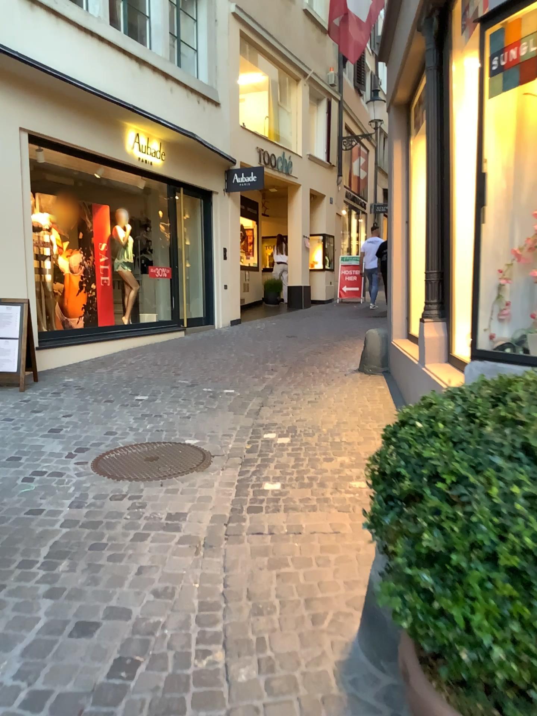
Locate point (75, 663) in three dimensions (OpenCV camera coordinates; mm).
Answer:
(-588, 958, 1825)

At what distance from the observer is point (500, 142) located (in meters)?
1.79

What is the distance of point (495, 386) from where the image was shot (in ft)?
3.82

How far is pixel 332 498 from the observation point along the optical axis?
10.1 ft

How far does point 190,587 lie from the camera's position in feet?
7.43

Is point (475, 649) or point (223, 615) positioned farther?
point (223, 615)

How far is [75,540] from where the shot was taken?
8.61 ft

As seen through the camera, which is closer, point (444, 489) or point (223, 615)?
point (444, 489)

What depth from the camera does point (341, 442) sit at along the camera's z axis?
397 cm

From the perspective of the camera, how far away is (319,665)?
180 cm

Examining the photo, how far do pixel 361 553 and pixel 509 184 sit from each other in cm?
155

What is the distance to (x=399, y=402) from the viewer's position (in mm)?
4898

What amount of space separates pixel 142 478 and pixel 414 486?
266 centimetres

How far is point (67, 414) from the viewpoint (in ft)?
15.2

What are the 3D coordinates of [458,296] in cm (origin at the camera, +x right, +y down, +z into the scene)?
(119, -33, 369)

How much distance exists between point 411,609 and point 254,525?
1976 mm

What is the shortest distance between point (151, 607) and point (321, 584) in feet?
2.08

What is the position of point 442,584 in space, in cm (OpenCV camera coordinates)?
(24, 33, 84)

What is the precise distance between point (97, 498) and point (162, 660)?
4.51 feet

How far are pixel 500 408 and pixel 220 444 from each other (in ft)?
10.1
